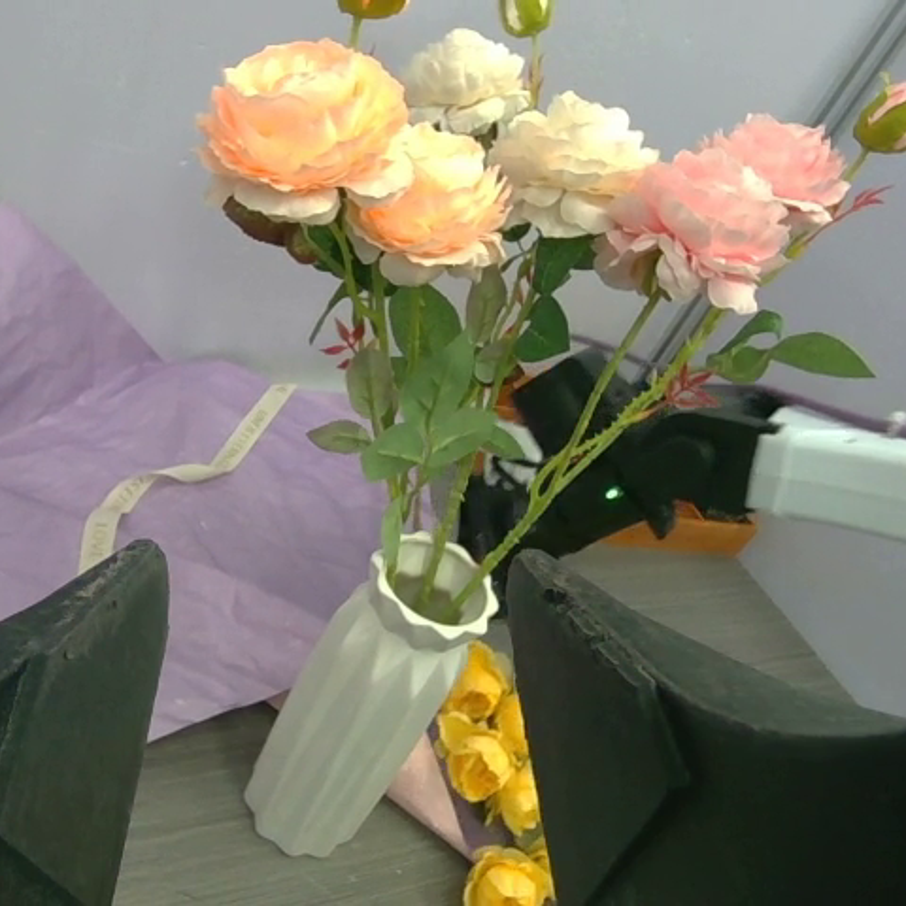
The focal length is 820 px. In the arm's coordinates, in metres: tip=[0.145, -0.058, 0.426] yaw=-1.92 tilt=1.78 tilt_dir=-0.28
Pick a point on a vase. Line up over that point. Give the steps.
Vase: pixel (378, 678)
Spot straight below the gripper: below the image
Error right in the image ≈ 0.098 m
Error up in the image ≈ 0.160 m
Image right, in the arm's axes = (cos(yaw), sin(yaw)) = (cos(-1.92), sin(-1.92)) = (-0.342, -0.940)
Image up, in the arm's axes = (-sin(yaw), cos(yaw)) = (0.940, -0.342)
Move = error right × image right + error up × image up = 0.098 × (-0.342, -0.940) + 0.160 × (0.940, -0.342) = (0.117, -0.147) m
Target = tip + move = (0.145, -0.058) + (0.117, -0.147) = (0.262, -0.205) m
Distance to move = √(0.117² + (-0.147)²) = 0.188 m
Lined up before moving (within 0.02 m)? 0.188 ≥ 0.02, so no
